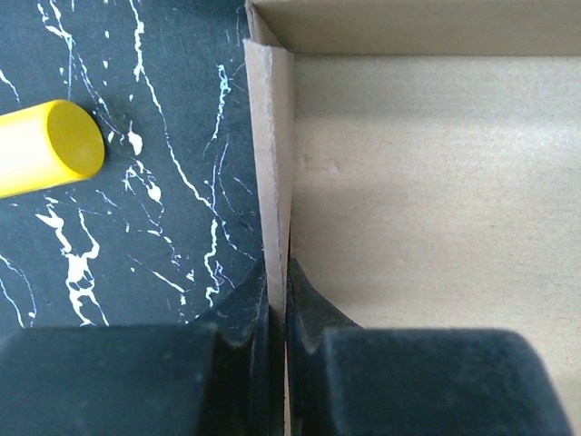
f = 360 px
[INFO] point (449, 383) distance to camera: 3.0 centimetres
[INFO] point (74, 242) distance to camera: 17.0 centimetres
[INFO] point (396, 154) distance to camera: 12.8 centimetres
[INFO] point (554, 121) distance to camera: 11.6 centimetres
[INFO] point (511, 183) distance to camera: 12.6 centimetres
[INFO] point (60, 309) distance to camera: 18.9 centimetres
